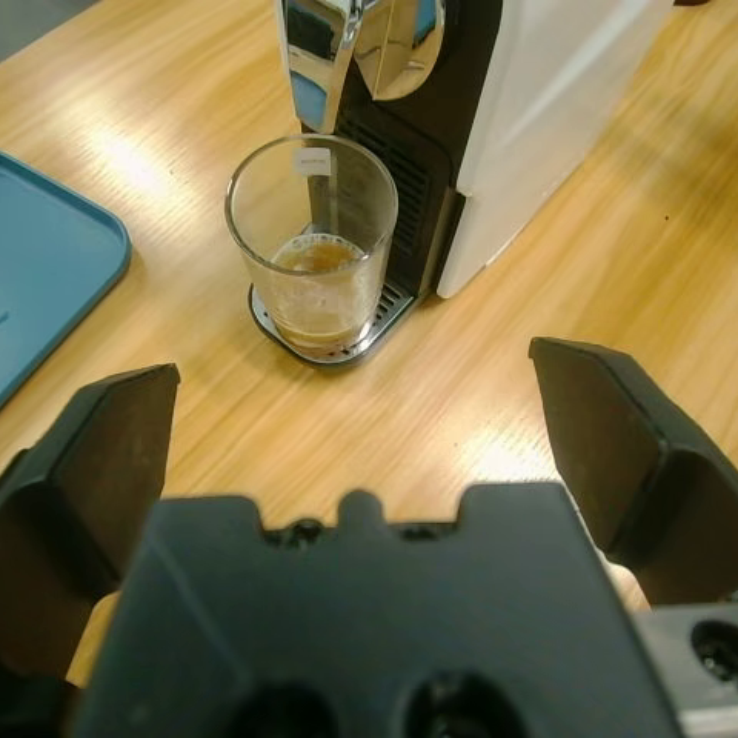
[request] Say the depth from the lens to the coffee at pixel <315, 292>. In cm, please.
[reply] 19.9 cm
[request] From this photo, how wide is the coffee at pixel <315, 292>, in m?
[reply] 0.042 m
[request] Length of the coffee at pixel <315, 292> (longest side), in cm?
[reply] 6.4 cm
